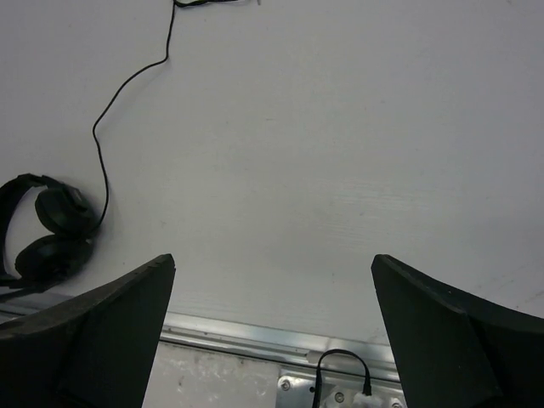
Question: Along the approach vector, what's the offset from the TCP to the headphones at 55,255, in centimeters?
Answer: 16 centimeters.

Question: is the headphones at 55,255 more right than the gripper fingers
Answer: No.

